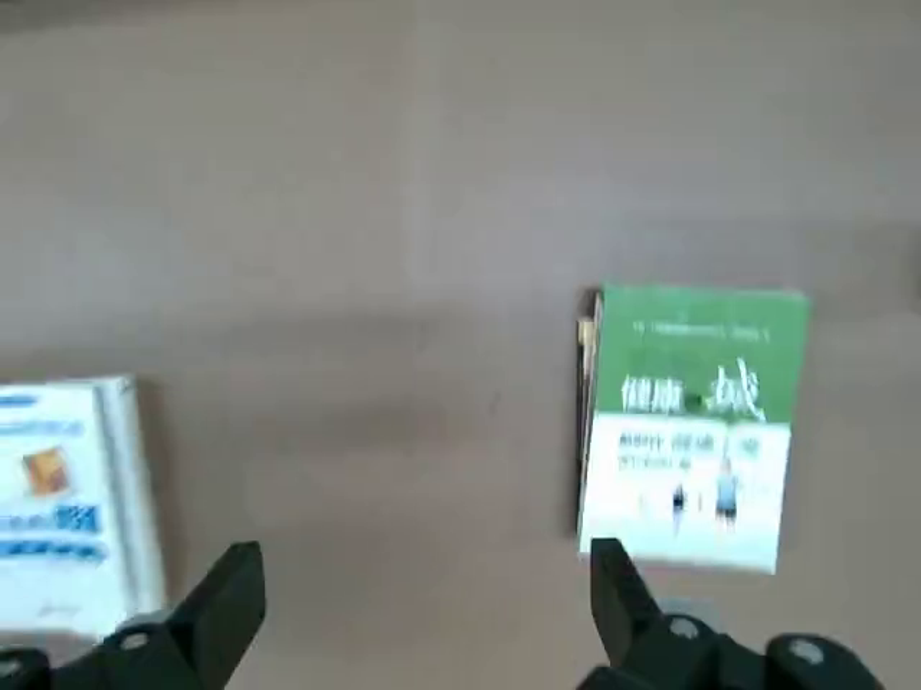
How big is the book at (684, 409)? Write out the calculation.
Actual size: about 24.0 cm
Edge pixels: (669, 561), (696, 290)
Size in pixels = sqrt((696 - 669)^2 + (561 - 290)^2) = 272 px
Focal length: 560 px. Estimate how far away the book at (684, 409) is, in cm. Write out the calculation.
Depth = focal length * actual size / size in pixels = 560 * 24.0 / 272 = 49.4 cm
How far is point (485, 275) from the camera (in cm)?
50.8
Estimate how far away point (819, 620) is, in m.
0.535
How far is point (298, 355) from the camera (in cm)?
52.2
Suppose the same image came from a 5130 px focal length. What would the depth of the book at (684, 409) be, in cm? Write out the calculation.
Depth = focal length * actual size / size in pixels = 5130 * 24.0 / 272 = 452.6 cm
